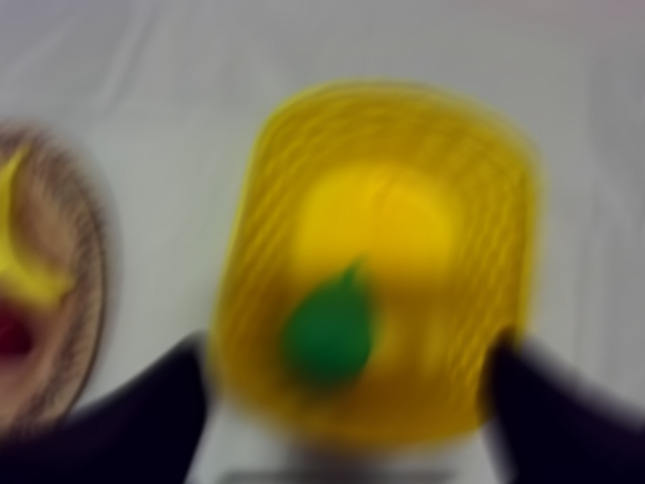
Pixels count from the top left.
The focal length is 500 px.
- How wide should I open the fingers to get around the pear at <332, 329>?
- 2.6 inches
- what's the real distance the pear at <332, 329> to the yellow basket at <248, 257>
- 2.8 inches
